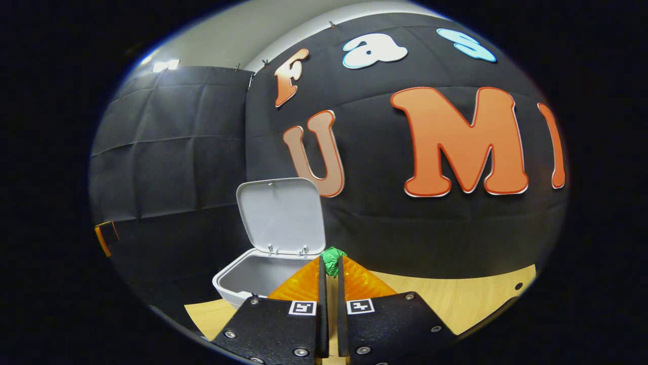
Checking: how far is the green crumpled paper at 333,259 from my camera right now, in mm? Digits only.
135

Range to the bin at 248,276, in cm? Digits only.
30.6

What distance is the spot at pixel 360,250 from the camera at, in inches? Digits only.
21.0

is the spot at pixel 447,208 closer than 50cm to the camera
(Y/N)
Y

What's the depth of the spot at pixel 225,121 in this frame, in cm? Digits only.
78.2

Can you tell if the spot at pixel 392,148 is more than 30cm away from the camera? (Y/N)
Y

